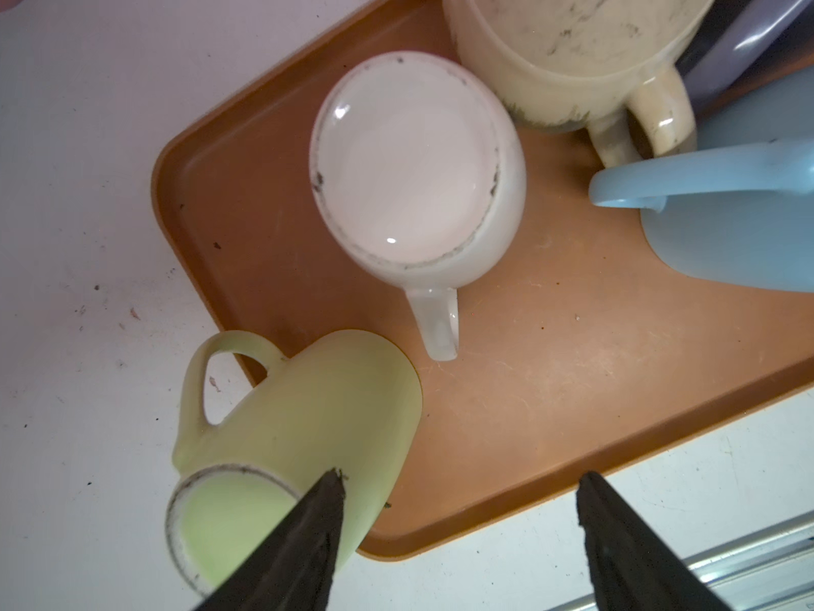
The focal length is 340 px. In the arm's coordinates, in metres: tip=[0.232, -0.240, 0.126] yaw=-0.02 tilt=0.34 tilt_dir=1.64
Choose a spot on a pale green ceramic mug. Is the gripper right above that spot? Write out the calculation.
Pale green ceramic mug: pixel (307, 418)
Going straight down, the gripper lands at: (465, 363)
Gap right in the picture ≈ -0.058 m
Gap up in the picture ≈ 0.005 m (measured parallel to the ground, though from here the point appears below the landing spot)
Picture right, in the arm's axes = (cos(yaw), sin(yaw)) = (cos(-0.02), sin(-0.02)) = (1.000, -0.020)
Picture up, in the arm's axes = (-sin(yaw), cos(yaw)) = (0.020, 1.000)
Move = gap right * picture right + gap up * picture up = -0.058 * (1.000, -0.020) + 0.005 * (0.020, 1.000) = (-0.058, 0.006) m
Goal = tip + move = (0.232, -0.240) + (-0.058, 0.006) = (0.174, -0.234) m
Distance to move = sqrt((-0.058)^2 + 0.006^2) = 0.058 m
Lined up (within 0.02 m)? 0.058 >= 0.02, so no
